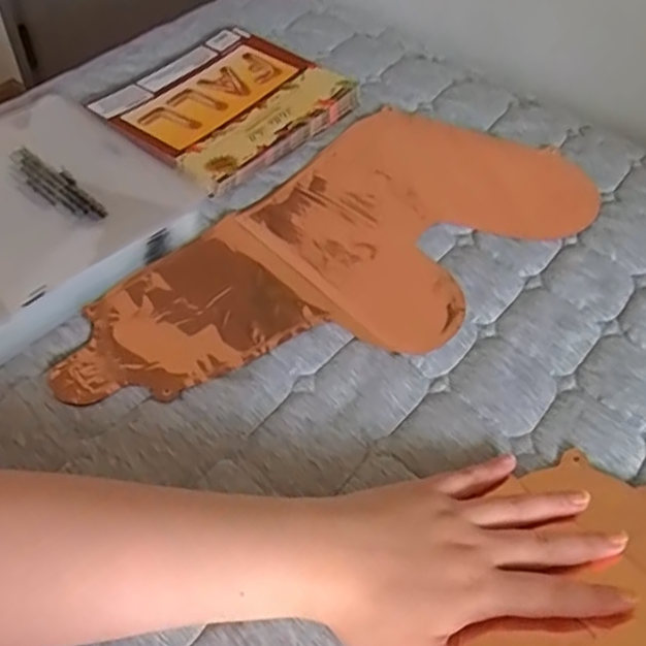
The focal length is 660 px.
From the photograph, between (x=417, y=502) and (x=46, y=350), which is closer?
(x=417, y=502)

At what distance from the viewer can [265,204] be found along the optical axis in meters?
0.55

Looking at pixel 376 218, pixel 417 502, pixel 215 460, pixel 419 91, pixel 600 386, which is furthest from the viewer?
pixel 419 91

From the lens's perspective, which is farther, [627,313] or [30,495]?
[627,313]

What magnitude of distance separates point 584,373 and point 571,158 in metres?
0.24

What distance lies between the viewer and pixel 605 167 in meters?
0.59

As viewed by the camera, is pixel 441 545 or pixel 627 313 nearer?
pixel 441 545

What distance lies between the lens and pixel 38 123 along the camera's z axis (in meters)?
0.57

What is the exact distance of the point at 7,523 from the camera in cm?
31.5

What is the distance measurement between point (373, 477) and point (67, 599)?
0.18m

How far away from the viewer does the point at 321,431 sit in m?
0.42

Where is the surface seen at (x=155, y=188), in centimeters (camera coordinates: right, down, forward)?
(-13.5, -10.8, 53.3)

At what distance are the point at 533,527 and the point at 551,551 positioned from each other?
0.01 metres

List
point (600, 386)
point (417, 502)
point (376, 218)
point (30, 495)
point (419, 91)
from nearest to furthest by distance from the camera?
point (30, 495) → point (417, 502) → point (600, 386) → point (376, 218) → point (419, 91)

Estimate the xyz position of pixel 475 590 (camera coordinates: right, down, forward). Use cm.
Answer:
(7.8, 13.7, 33.9)

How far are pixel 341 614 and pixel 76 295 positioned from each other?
0.28 meters

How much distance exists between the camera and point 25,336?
17.62 inches

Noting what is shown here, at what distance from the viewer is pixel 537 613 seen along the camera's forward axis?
1.127 ft

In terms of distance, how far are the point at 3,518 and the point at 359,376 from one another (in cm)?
22.8

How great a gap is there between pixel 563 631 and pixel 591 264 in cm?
28.5

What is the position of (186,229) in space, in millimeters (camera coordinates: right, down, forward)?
(-108, -74, 525)

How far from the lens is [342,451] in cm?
41.5

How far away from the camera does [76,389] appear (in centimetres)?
42.3
